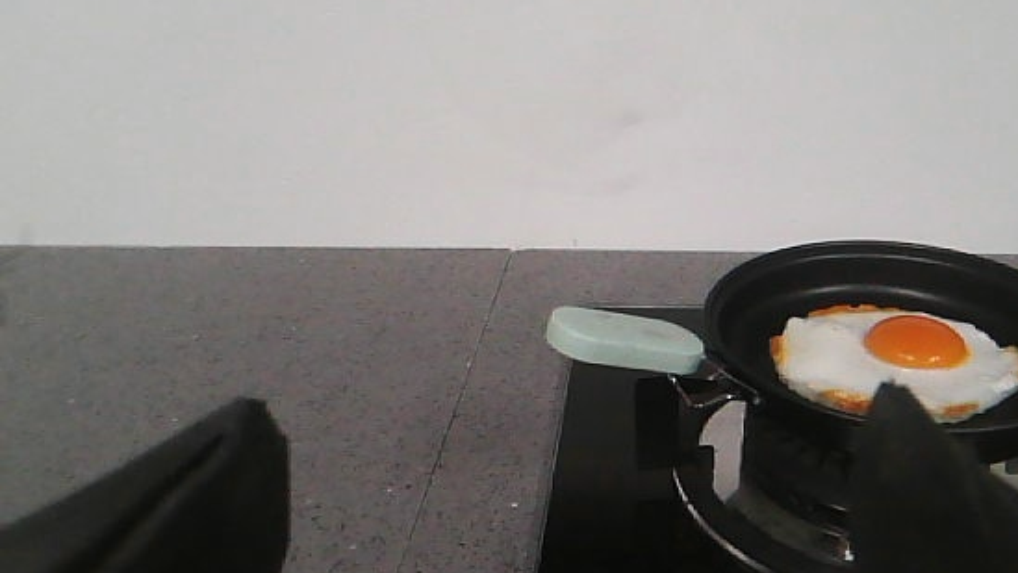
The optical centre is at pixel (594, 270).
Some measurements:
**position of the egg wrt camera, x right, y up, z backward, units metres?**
0.108, -0.037, -0.402

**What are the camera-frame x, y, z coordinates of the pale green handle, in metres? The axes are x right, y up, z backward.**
-0.003, -0.024, -0.339

